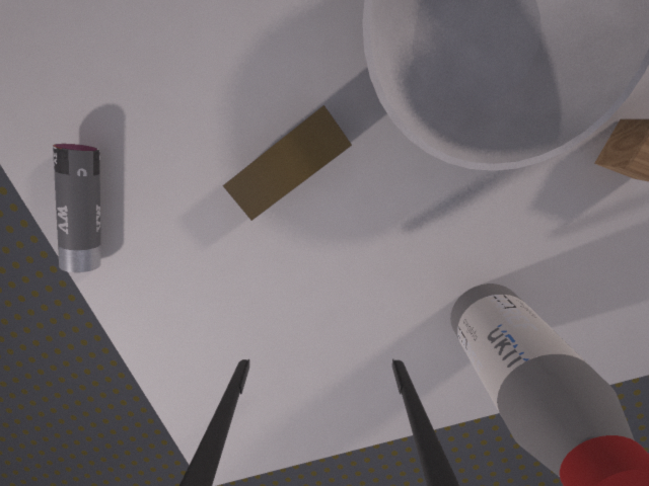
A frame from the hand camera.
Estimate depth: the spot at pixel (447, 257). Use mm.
223
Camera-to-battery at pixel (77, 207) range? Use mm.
199
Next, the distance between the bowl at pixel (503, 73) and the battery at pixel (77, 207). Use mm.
234
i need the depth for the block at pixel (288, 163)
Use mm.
186
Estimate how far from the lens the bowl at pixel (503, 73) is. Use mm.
186
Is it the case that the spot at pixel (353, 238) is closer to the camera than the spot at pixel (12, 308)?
yes
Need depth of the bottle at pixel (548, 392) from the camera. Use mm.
145
